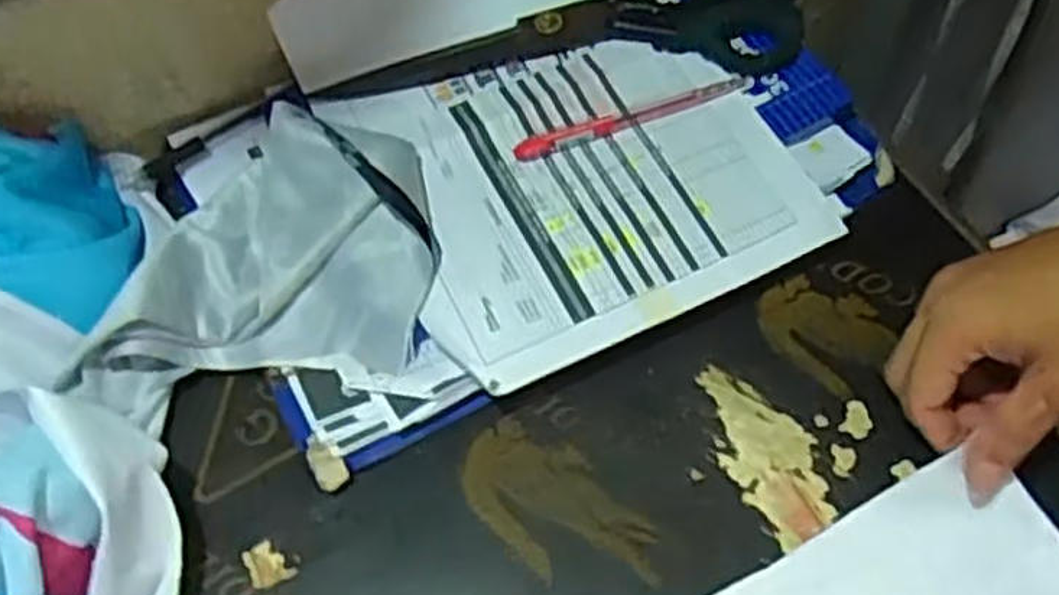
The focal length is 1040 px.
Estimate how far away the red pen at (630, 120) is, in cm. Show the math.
Opposite edges: (513, 154), (737, 83)
Real span across the line of sight ≈ 12.9 cm
Apparent span = √((737 − 513)² + (154 − 83)²) = 235 px
Depth = focal length × real span ÷ apparent span = 1040 × 12.9 ÷ 235 = 57.1 cm
